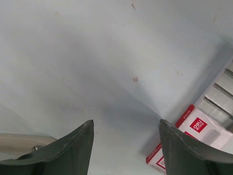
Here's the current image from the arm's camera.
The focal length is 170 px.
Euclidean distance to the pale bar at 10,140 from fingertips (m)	0.133
